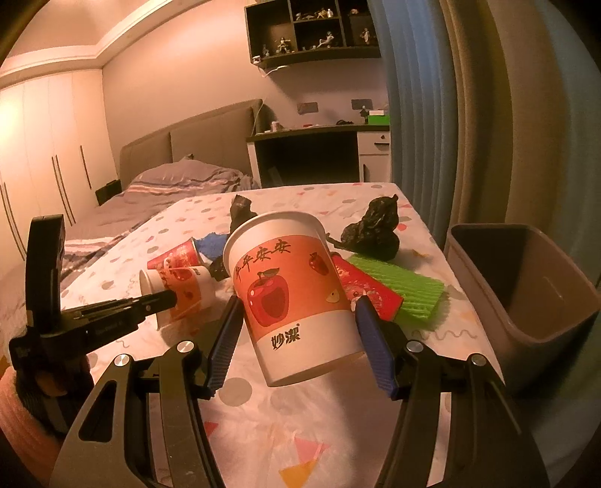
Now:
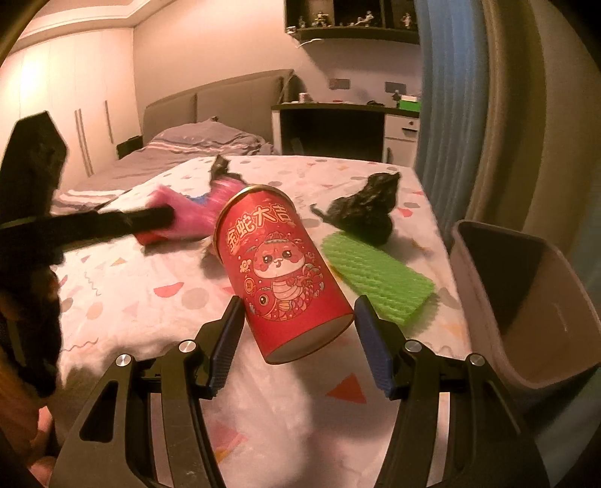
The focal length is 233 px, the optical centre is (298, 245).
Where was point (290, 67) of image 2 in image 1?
[258, 97]
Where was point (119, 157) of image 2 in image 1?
[99, 203]
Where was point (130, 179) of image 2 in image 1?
[116, 225]
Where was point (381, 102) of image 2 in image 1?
[349, 120]
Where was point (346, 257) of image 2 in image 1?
[367, 275]
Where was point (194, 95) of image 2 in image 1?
[168, 134]
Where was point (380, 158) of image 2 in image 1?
[358, 176]
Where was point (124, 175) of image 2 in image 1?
[108, 221]
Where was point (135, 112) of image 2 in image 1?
[110, 155]
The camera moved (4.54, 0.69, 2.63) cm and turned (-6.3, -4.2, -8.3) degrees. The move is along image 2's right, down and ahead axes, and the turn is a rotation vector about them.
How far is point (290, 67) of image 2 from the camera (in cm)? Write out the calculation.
Same point in image 1: (258, 97)
Lens distortion: too large to triangulate
Depth by eye ≈ 153.9 cm
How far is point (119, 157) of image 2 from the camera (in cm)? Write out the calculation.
Same point in image 1: (99, 203)
Lens distortion: too large to triangulate
Depth by eye ≈ 210.0 cm
